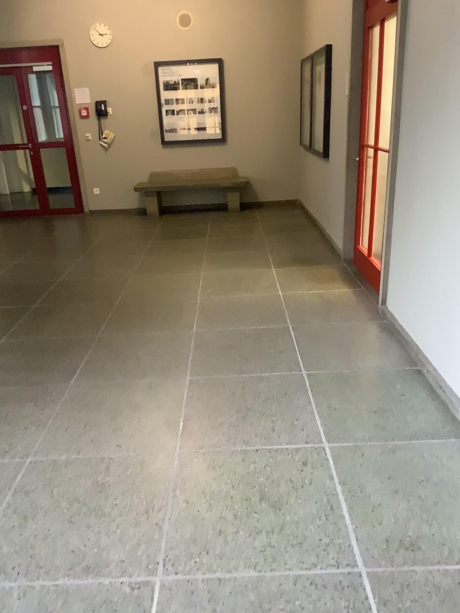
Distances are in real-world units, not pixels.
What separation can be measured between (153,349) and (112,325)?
1.85 ft

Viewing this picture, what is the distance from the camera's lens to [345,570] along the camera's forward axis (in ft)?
5.61

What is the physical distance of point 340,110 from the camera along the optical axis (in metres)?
4.67

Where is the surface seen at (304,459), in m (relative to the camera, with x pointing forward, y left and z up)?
(2.25, -0.33, -0.71)

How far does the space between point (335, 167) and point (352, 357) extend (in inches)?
93.5

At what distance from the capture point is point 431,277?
9.13ft

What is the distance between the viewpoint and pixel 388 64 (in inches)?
125

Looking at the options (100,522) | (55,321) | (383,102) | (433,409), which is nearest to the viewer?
(100,522)

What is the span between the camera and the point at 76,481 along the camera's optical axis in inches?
86.6

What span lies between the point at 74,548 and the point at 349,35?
171 inches

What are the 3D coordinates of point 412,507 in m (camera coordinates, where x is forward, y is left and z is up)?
(1.95, -0.70, -0.80)

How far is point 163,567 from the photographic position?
1.76m

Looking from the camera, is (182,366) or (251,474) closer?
(251,474)

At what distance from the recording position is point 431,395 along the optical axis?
2.68 m

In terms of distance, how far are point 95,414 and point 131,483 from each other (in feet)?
2.02

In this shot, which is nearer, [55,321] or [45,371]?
[45,371]

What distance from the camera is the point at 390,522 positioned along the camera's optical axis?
1891 millimetres

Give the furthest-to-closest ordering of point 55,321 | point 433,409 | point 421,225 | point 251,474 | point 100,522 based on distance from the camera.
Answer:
point 55,321 > point 421,225 > point 433,409 > point 251,474 > point 100,522

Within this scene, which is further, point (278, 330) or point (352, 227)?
point (352, 227)

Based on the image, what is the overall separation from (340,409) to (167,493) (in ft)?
3.25

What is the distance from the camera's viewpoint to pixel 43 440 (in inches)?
98.0

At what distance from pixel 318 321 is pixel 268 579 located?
86.1 inches

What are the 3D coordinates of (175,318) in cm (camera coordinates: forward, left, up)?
(384, 41, -14)
